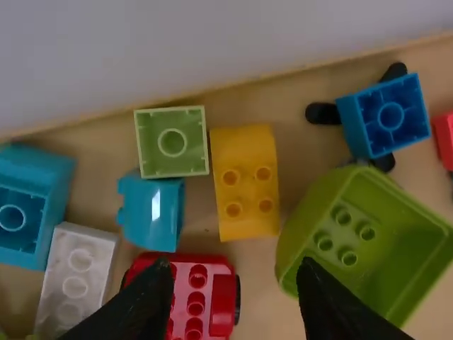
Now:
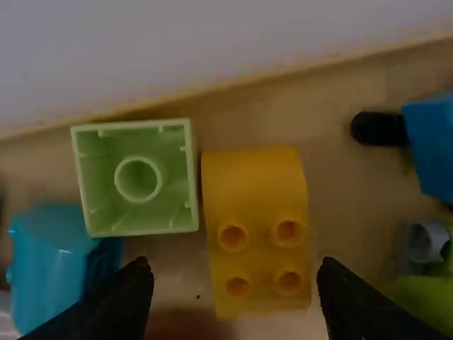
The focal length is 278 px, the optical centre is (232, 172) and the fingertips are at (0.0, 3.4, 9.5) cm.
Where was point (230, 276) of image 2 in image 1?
[229, 204]
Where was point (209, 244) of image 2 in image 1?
[215, 184]
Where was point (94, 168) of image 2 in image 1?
[145, 136]
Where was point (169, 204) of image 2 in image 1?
[191, 158]
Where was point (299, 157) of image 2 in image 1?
[272, 131]
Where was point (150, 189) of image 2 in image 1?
[179, 148]
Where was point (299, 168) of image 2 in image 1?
[270, 136]
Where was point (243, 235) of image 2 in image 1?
[236, 176]
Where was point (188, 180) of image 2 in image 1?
[203, 143]
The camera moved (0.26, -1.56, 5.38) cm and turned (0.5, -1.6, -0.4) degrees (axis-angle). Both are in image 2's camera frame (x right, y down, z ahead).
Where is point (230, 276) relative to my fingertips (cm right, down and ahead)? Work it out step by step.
Same point in image 1: (229, 204)
Lens distortion: small
With the camera's turn undone = (229, 204) rotated by (-0.5, 1.6, 0.4) degrees = (237, 206)
Parallax in y = 206 - 276 = -70 px
Pixels from centre = 206 - 172 = 34 px
Depth = (focal length × move down - pixels from centre × move ahead) / parallax = (278 × (-1.56) - 34 × 5.38) / (-70) = (-433.68 - 182.92) / (-70) = -616.6 / (-70) = 8.8 cm
Right of the camera = (x - centre x) × depth / focal length = (230 - 232) × 8.8 / 278 = -0.1 cm
Down from the camera = (y - centre y) × depth / focal length = (276 - 172) × 8.8 / 278 = 3.3 cm
From the fingertips = (right, down, depth) - fingertips = (-0.1, 3.3, 8.8) - (0.0, 3.4, 9.5) = (-0.1, -0.1, -0.7) cm
Between the fingers? yes
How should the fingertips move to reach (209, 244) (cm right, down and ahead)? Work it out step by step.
Same point in image 1: (215, 184)
Lens distortion: small
With the camera's turn undone = (215, 184) rotated by (-0.5, 1.6, 0.4) degrees = (223, 186)
Parallax in y = 186 - 244 = -58 px
Pixels from centre = 186 - 172 = 14 px
Depth = (focal length × move down - pixels from centre × move ahead) / parallax = (278 × (-1.56) - 14 × 5.38) / (-58) = (-433.68 - 75.32) / (-58) = -509 / (-58) = 8.8 cm
Right of the camera = (x - centre x) × depth / focal length = (209 - 232) × 8.8 / 278 = -0.7 cm
Down from the camera = (y - centre y) × depth / focal length = (244 - 172) × 8.8 / 278 = 2.3 cm
From the fingertips = (right, down, depth) - fingertips = (-0.7, 2.3, 8.8) - (0.0, 3.4, 9.5) = (-0.7, -1.1, -0.7) cm
Between the fingers? maybe
